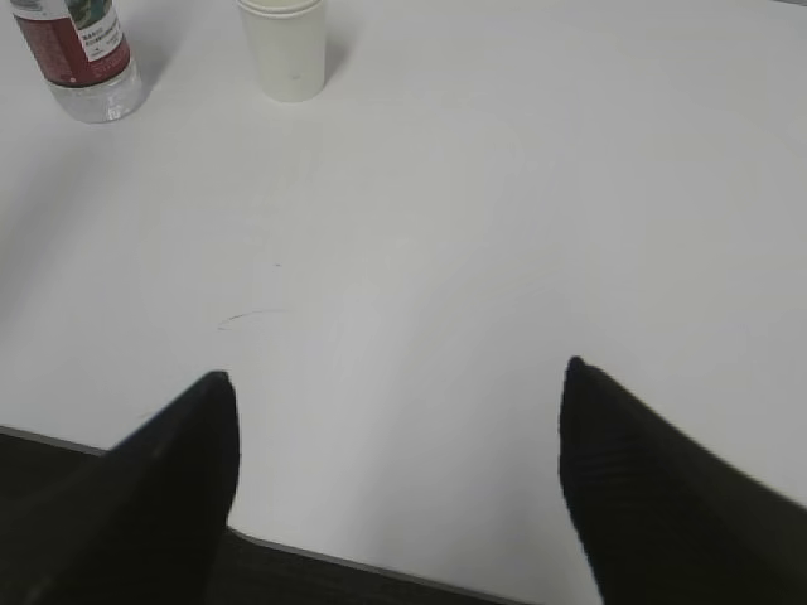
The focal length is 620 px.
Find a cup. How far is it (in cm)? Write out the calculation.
Location: (288, 48)
Edges: (251, 51), (325, 51)
Span in the image = 325 - 251 = 74 px
Physical span ≈ 5.6 cm
Depth = focal length × physical span / span in the image = 620 × 5.6 / 74 = 46.9 cm
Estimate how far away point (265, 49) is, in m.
0.466
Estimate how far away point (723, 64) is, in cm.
56.8
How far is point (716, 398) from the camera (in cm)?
37.2
